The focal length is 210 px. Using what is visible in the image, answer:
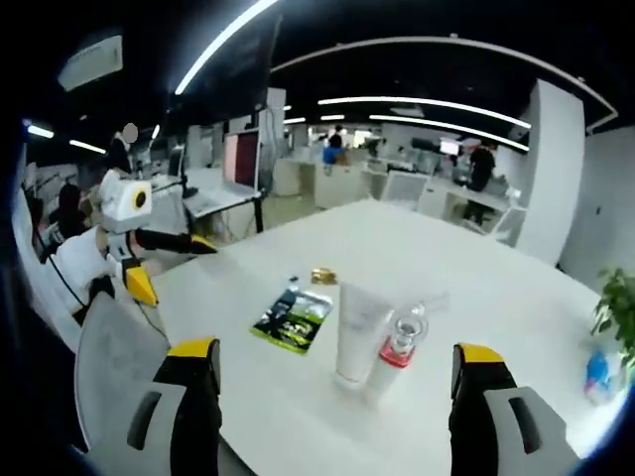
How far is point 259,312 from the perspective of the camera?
15.89 inches

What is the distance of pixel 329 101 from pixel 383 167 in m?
3.027

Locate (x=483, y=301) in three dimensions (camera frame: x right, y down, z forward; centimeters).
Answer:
(41.4, 14.8, 44.5)

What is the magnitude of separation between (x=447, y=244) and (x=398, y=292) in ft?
1.378

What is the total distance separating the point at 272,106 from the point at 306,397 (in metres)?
5.069

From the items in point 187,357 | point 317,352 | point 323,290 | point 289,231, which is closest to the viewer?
point 187,357

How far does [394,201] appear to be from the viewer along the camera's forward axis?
1891 mm

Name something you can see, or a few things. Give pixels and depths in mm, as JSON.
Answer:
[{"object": "bottle", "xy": [395, 346], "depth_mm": 193}]

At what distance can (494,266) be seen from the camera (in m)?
0.613

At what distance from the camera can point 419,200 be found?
1.952 metres

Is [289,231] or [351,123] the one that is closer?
[289,231]

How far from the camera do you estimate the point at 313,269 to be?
0.562 meters

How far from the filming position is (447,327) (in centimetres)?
37.9

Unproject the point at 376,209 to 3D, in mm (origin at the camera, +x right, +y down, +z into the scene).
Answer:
(242, -199, 1084)

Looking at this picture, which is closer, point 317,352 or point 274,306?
point 317,352

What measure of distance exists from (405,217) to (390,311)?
0.892m

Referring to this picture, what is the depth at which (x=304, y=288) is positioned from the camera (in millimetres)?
488

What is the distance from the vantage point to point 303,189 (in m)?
3.893
